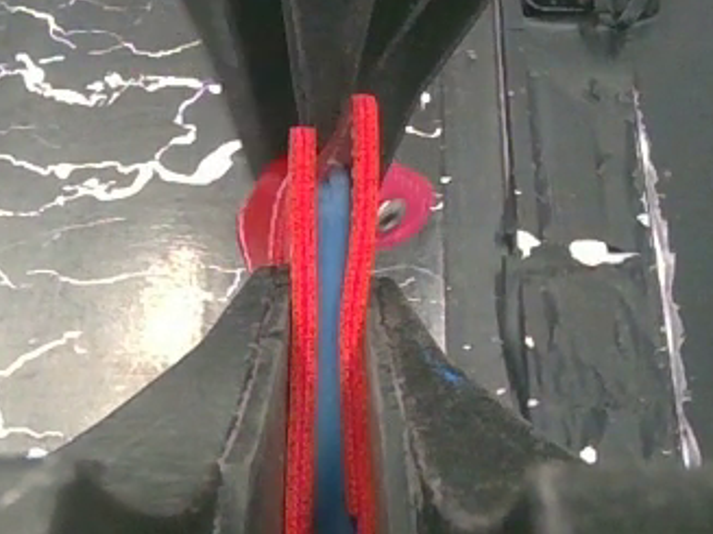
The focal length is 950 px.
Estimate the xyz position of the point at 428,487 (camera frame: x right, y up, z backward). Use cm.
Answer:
(0.5, -1.6, -7.0)

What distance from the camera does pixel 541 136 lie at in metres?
0.454

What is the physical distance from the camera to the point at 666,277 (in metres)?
0.423

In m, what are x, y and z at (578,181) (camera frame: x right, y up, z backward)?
(0.105, 0.041, -0.445)

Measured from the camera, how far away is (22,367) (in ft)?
1.315

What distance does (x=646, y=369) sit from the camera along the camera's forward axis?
41.1 centimetres

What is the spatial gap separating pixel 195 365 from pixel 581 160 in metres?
0.373

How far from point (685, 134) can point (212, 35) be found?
345mm

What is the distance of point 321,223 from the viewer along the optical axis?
12.9 centimetres

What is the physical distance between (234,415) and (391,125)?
10.5 cm

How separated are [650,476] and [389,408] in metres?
0.061

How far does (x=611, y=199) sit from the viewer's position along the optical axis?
17.37 inches

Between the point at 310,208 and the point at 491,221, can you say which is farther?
the point at 491,221

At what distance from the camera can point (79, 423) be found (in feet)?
1.288

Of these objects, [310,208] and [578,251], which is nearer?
[310,208]

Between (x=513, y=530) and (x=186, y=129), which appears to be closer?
(x=513, y=530)

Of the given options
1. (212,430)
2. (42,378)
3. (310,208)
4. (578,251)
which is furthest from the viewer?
(578,251)

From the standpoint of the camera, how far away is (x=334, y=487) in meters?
0.118

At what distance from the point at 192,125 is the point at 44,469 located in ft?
1.392

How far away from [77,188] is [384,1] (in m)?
0.304

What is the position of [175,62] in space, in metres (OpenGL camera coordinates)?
(-0.090, 0.102, -0.460)

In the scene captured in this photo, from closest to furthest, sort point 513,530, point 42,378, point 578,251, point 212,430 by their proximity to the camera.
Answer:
point 513,530
point 212,430
point 42,378
point 578,251

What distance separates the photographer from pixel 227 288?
0.417 metres
